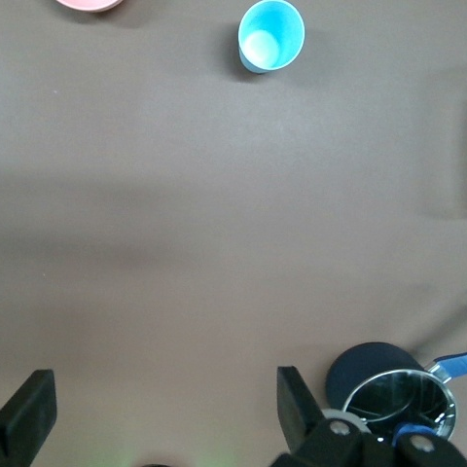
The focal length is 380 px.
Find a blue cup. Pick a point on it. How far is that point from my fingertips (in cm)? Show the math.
Where the fingertips would meet: pixel (168, 372), depth: about 16.4 cm
Blue cup: pixel (271, 29), depth: about 48.0 cm
Forward = object depth - fingertip depth = 48.0 - 16.4 = 31.6 cm
Right of the fingertips: about 11.2 cm
Down from the fingertips: about -32.4 cm
Straight-line distance = sqrt(forward^2 + right^2 + down^2) = sqrt(31.6^2 + 11.2^2 + (-32.4)^2) = 46.6 cm
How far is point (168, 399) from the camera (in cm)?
63.3
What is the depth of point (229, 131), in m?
0.529
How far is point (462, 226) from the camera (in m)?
0.554
